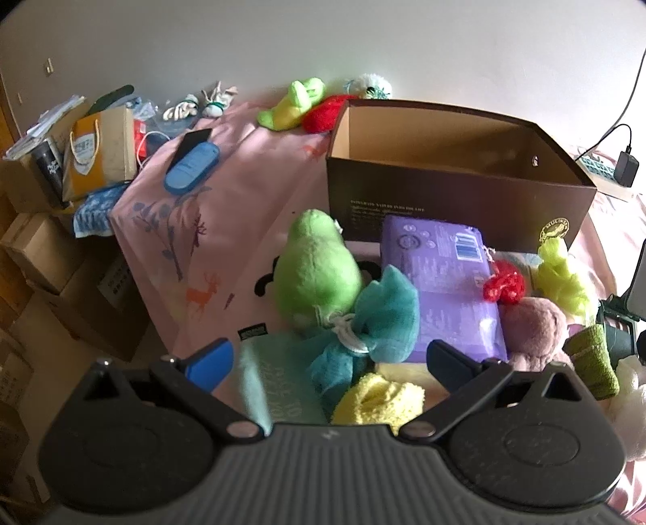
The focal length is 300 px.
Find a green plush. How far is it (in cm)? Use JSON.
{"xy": [319, 267], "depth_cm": 23.4}
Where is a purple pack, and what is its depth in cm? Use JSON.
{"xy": [444, 275], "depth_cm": 23.3}
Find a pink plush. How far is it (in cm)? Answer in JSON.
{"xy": [533, 331], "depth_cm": 19.0}
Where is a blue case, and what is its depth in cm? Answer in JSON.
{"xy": [192, 166], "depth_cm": 49.8}
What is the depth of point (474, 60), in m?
0.523
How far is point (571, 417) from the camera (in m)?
0.051
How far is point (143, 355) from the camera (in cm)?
110.7
